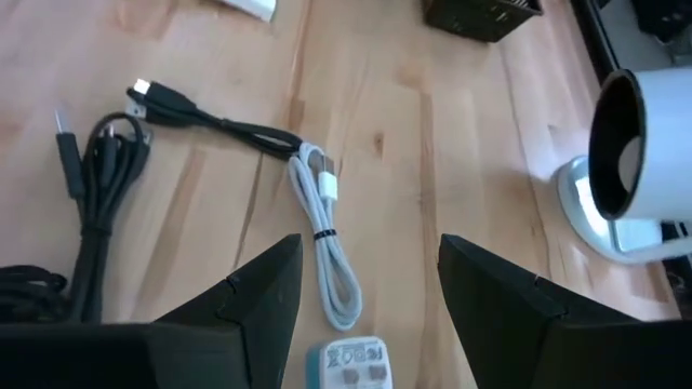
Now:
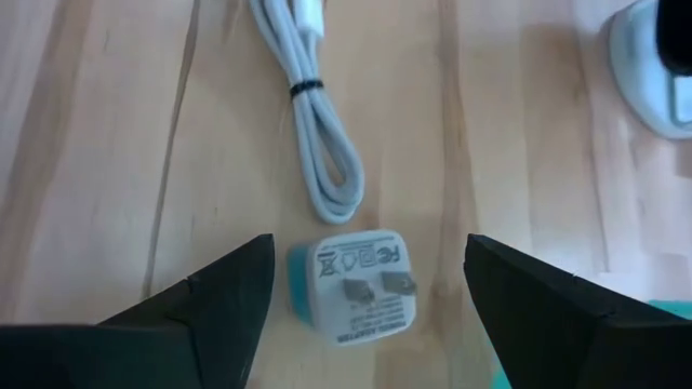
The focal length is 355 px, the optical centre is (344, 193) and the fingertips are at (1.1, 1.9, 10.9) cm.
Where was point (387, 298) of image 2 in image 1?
[373, 384]
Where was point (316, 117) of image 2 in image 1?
[330, 254]
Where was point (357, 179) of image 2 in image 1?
[356, 298]
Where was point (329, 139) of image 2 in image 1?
[339, 270]
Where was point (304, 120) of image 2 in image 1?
[322, 257]
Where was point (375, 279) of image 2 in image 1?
[364, 371]
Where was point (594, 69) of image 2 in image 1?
[548, 209]
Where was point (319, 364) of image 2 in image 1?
out of view
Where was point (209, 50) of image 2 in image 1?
[263, 209]
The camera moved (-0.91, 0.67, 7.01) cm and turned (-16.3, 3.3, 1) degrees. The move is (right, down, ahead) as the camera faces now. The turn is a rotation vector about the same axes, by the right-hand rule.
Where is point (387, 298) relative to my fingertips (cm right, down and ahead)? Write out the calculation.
Same point in image 1: (373, 384)
Lens distortion: small
With the camera's turn undone = (373, 384) rotated by (16.3, -3.3, -1) degrees = (353, 268)
Parallax in x = 353 - 387 = -34 px
Pixels from centre = 353 - 344 = 9 px
Depth = (focal length · move right - pixels from centre · move ahead) / parallax = (355 · (-0.91) - 9 · 7.01) / (-34) = (-323.05 - 63.09) / (-34) = -386.14 / (-34) = 11.4 cm
Right of the camera = (x - centre x) · depth / focal length = (387 - 344) · 11.4 / 355 = 1.4 cm
Down from the camera = (y - centre y) · depth / focal length = (298 - 193) · 11.4 / 355 = 3.4 cm
Offset = (right, down, depth) - fingertips = (1.4, 3.4, 11.4) - (1.1, 1.9, 10.9) = (0.3, 1.5, 0.5) cm
Would the fingertips close on that exact spot? maybe
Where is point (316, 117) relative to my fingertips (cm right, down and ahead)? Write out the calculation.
Same point in image 1: (330, 254)
Lens distortion: small
With the camera's turn undone = (330, 254) rotated by (16.3, -3.3, -1) degrees = (310, 153)
Parallax in y = 153 - 117 = 36 px
Pixels from centre = 153 - 193 = -40 px
Depth = (focal length · move down - pixels from centre · move ahead) / parallax = (355 · 0.67 - (-40) · 7.01) / 36 = (237.85 - (-280.4)) / 36 = 518.25 / 36 = 14.4 cm
Right of the camera = (x - centre x) · depth / focal length = (316 - 344) · 14.4 / 355 = -1.1 cm
Down from the camera = (y - centre y) · depth / focal length = (117 - 193) · 14.4 / 355 = -3.1 cm
Offset = (right, down, depth) - fingertips = (-1.1, -3.1, 14.4) - (1.1, 1.9, 10.9) = (-2.2, -5.0, 3.5) cm
Would the fingertips close on that exact spot? no
